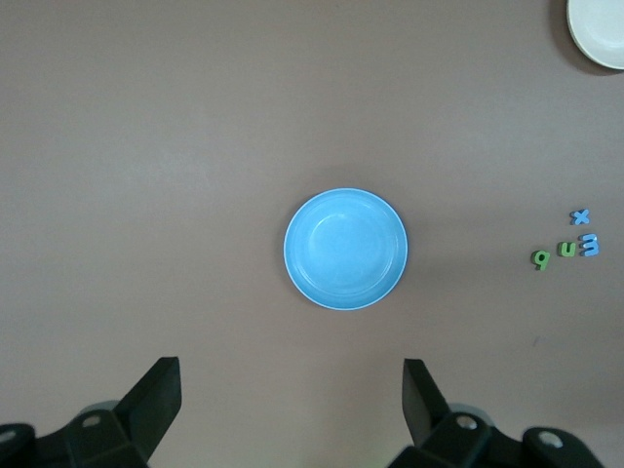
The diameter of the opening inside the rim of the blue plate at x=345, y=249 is 187 millimeters.
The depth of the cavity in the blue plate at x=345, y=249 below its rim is 21 millimeters.
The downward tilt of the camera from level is 83°.
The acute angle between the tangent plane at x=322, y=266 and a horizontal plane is 2°.
